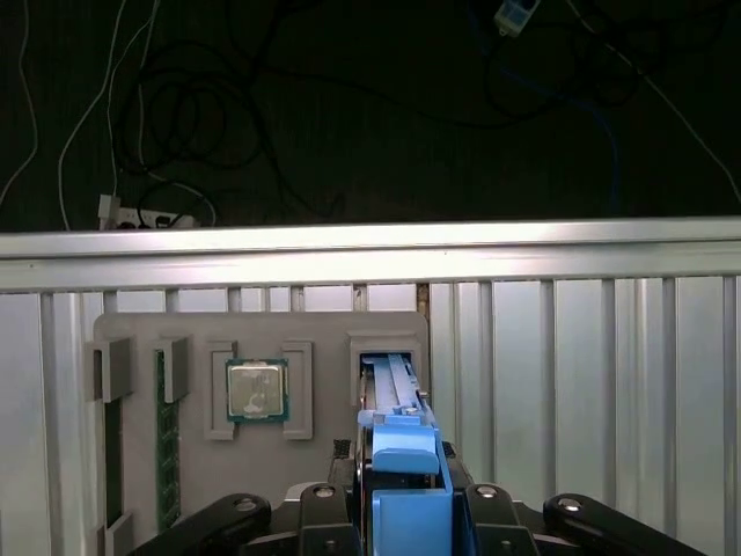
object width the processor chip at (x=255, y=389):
36 mm.
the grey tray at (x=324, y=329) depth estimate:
284 mm.
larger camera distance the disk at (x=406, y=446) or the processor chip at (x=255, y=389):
The processor chip.
